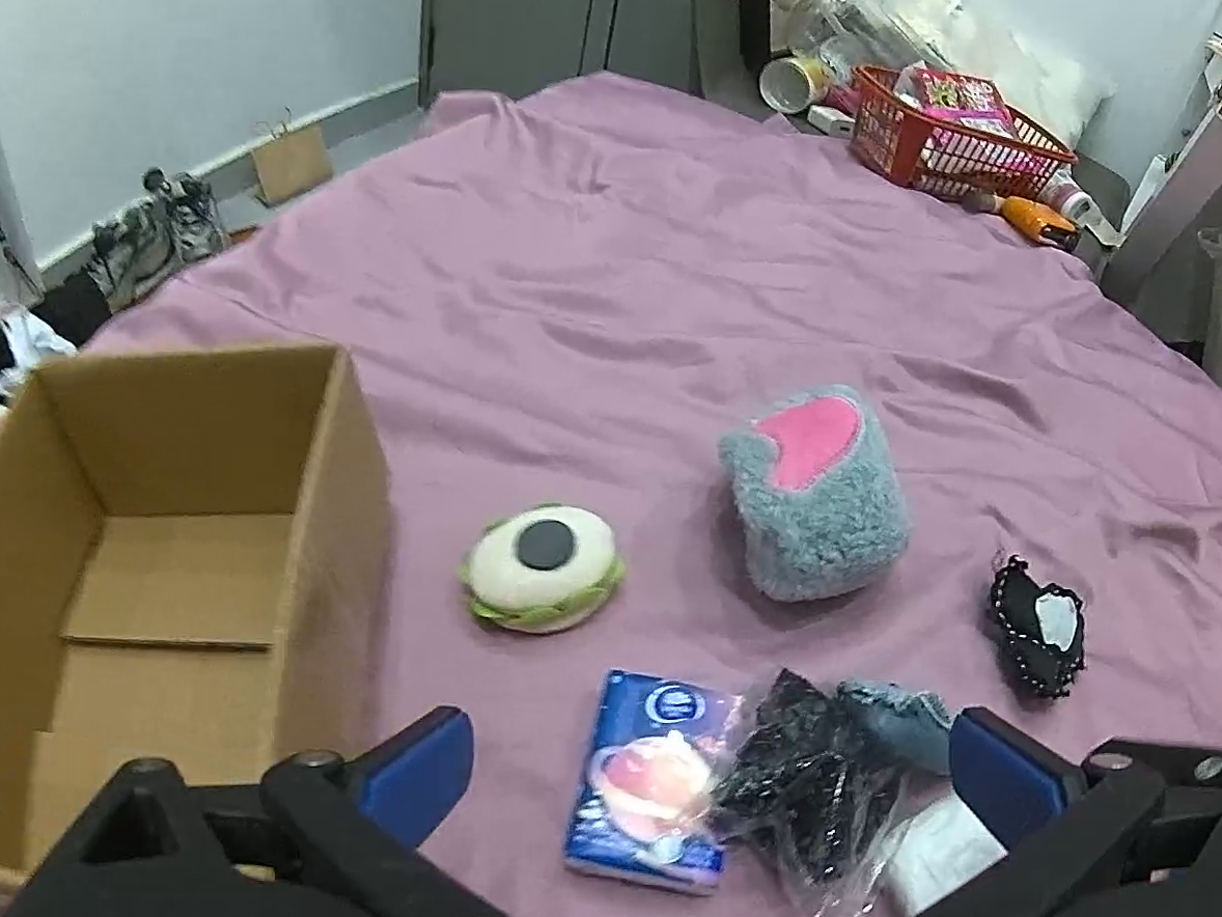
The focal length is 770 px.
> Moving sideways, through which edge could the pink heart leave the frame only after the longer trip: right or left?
left
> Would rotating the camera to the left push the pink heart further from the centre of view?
yes
